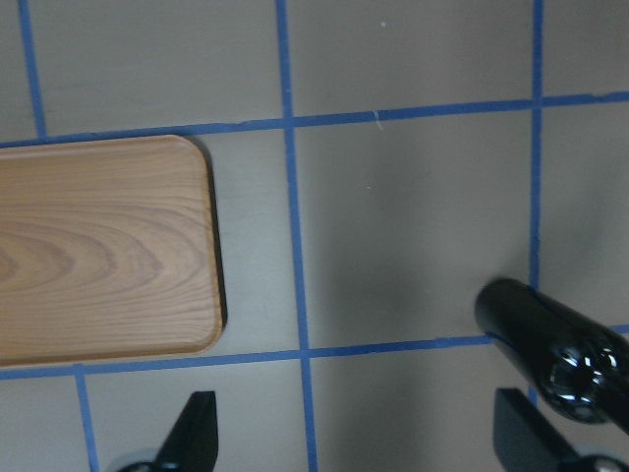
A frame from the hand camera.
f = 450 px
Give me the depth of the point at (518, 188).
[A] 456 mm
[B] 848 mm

A

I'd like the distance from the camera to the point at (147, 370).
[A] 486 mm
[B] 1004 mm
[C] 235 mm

A

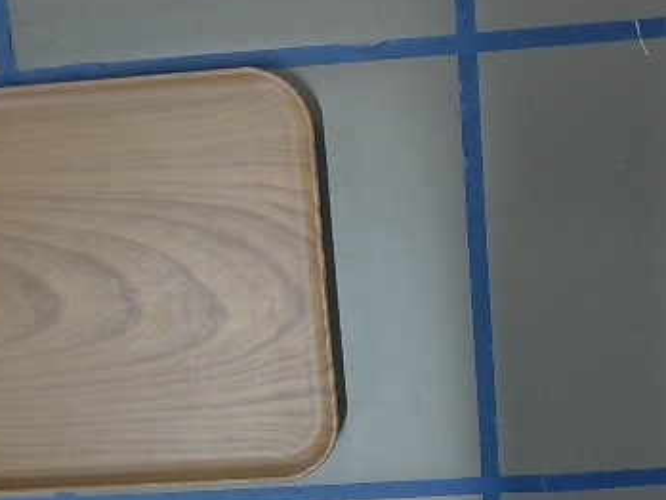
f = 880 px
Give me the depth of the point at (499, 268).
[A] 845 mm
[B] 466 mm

B

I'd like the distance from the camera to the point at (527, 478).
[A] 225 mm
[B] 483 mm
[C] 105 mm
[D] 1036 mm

B

